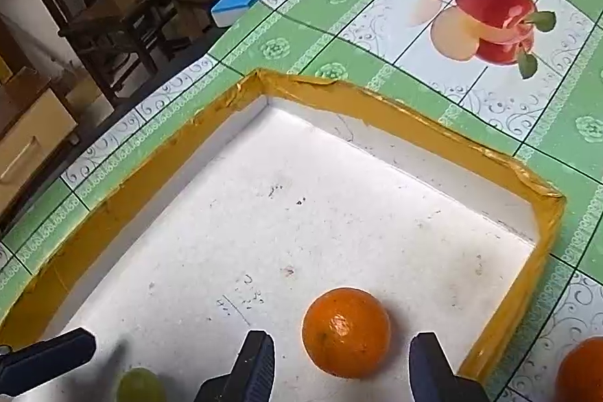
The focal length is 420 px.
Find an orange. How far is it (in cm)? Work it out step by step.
Location: (348, 330)
Edge pixels: (339, 376), (353, 288)
Span in pixels = sqrt((353 - 339)^2 + (376 - 288)^2) = 89 px
Real span: about 3.5 cm
Distance = focal length * real span / span in pixels = 420 * 3.5 / 89 = 16.5 cm
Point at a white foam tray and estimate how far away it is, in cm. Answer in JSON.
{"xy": [294, 203], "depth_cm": 22.1}
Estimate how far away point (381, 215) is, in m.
0.21
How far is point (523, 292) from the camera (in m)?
0.14
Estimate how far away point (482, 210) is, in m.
0.20
